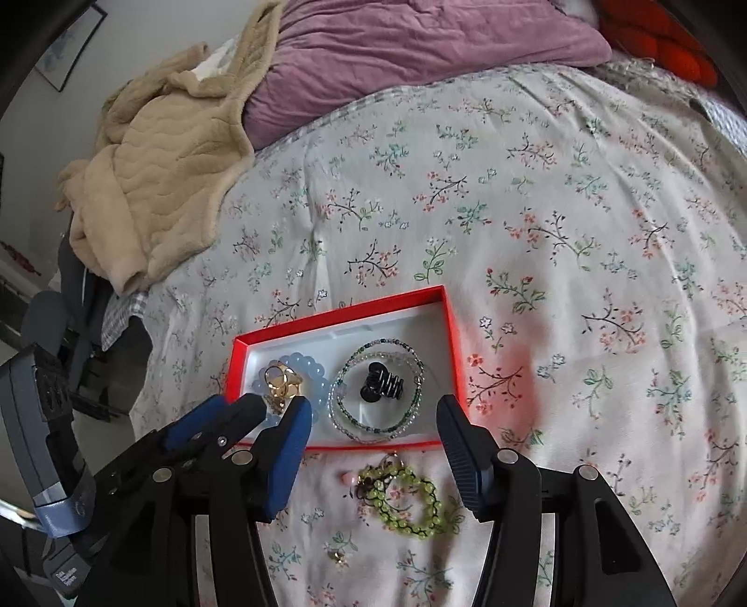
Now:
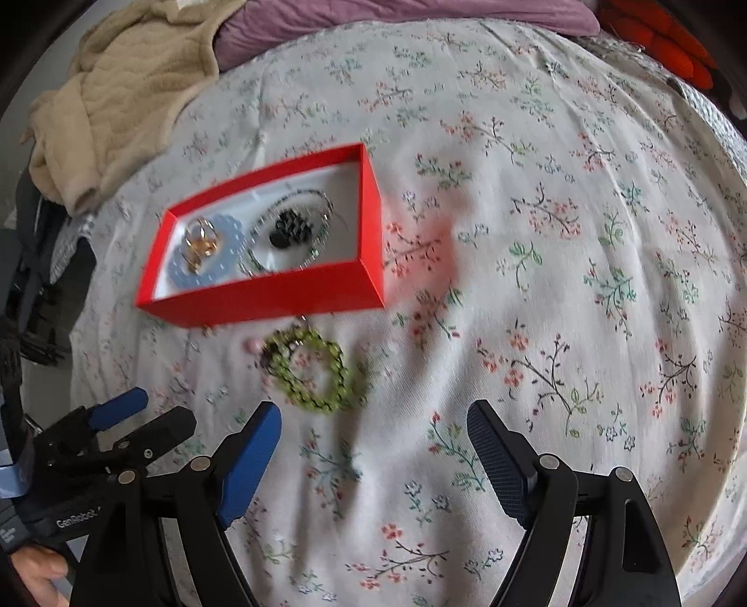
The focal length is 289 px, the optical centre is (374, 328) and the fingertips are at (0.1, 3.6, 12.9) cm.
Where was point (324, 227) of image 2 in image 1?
[418, 392]
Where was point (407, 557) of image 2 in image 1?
out of view
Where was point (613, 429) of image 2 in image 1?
[661, 521]
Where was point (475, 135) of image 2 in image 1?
[541, 239]
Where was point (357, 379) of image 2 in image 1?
[450, 510]
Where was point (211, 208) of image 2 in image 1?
[285, 342]
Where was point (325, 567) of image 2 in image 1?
out of view
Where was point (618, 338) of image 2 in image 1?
[673, 441]
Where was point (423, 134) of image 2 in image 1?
[489, 242]
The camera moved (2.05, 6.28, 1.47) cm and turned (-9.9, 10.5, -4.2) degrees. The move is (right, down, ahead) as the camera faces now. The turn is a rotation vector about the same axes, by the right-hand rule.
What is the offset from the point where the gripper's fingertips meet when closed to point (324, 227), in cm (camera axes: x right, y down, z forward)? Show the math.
In image 1: (418, 392)
Lens distortion: small
Corrected for the turn = (418, 392) rotated by (9.9, -10.5, 4.2) degrees = (361, 342)
Shift in y = 342 - 227 = 115 px
Pixels from centre = 342 - 328 = 14 px
Depth = (focal length * move down - pixels from centre * move ahead) / shift = (289 * 6.28 - 14 * 1.47) / 115 = (1814.92 - 20.58) / 115 = 1794.34 / 115 = 15.6 cm
Right of the camera: about -2.9 cm
Down from the camera: about -5.8 cm
From the fingertips = (right, down, depth) - fingertips = (-2.9, -5.8, 15.6) - (0.1, 3.6, 12.9) = (-3.0, -9.4, 2.7) cm
Would closing now pinch that exact spot? no
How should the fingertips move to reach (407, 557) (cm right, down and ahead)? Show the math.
In image 1: out of view, so can't triangulate
Depth: about 12.8 cm
Right of the camera: about 1.9 cm
Down from the camera: about 13.4 cm
From the fingertips = (right, down, depth) - fingertips = (1.9, 13.4, 12.8) - (0.1, 3.6, 12.9) = (1.8, 9.8, -0.1) cm
Would closing now pinch that exact spot? no
